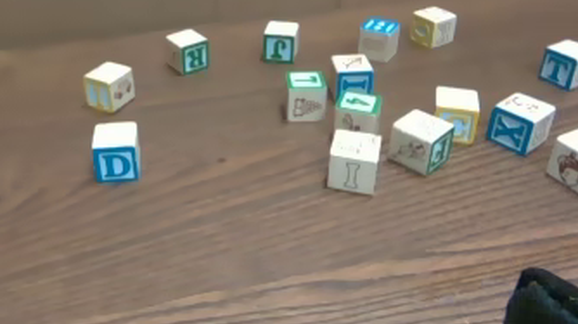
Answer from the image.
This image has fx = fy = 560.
### Before grasping the pale cube near <355, 148>, does the gripper need to go left?
no

### The distance from the gripper fingertips to the brown fruit-like drawing near <571, 168> is what?
359 millimeters

### Please estimate how far the pale cube near <355, 148> lies ahead of the gripper tips along its pointing axis.
248 millimeters

